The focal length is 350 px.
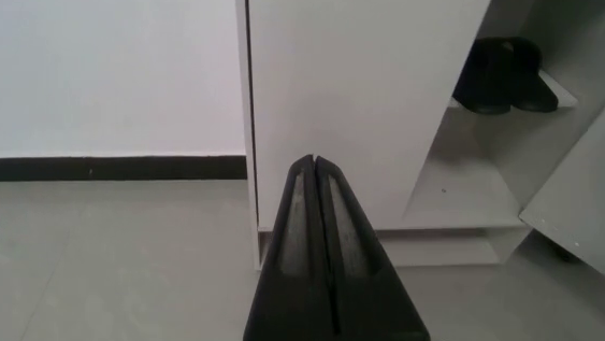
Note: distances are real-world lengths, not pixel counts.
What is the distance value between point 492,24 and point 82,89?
2.528ft

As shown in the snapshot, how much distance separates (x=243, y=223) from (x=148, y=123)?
28.8 cm

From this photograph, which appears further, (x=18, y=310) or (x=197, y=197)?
(x=197, y=197)

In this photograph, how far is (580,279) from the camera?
72.4 centimetres

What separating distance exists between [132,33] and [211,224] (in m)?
0.389

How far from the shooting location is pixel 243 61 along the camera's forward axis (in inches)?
14.16

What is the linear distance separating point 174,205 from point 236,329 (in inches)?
12.25

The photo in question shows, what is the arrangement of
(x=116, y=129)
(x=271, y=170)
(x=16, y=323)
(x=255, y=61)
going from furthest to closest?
(x=116, y=129) > (x=16, y=323) > (x=271, y=170) > (x=255, y=61)

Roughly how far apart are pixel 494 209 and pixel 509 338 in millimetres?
231

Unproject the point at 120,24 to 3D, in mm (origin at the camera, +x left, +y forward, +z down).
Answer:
(308, 591, -248)

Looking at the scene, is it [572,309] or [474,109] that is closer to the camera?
[474,109]

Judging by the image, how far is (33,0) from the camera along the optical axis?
55.6 centimetres

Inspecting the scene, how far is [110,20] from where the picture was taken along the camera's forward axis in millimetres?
586

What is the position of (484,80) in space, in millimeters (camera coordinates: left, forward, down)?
(-267, 536, -133)

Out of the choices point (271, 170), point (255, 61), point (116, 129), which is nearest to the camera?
point (255, 61)

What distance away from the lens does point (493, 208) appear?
0.654 m

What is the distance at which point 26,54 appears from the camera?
610 millimetres

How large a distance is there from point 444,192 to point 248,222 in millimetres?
394

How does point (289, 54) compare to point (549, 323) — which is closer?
point (289, 54)

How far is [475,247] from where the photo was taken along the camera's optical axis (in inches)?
28.38

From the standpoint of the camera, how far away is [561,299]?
69.1 centimetres

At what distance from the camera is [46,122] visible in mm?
704

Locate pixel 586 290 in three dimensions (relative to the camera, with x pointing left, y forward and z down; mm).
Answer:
(-557, 707, 237)
